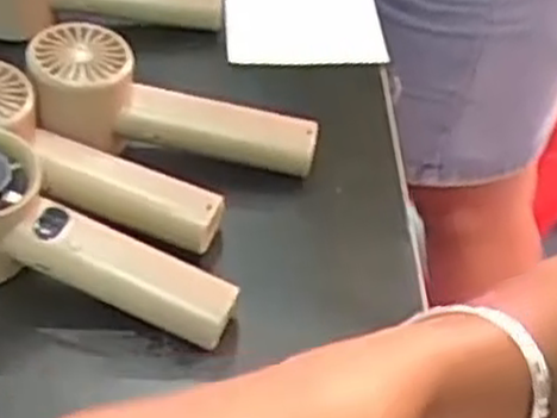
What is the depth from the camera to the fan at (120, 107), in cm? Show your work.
Edges: (25, 59), (311, 168)
Real span across the line of sight ≈ 16.7 cm
Apparent span = sqrt((311 - 25)^2 + (168 - 59)^2) = 306 px
Focal length ≈ 940 px
Distance from the camera = focal length * real span / apparent span = 940 * 16.7 / 306 = 51.3 cm
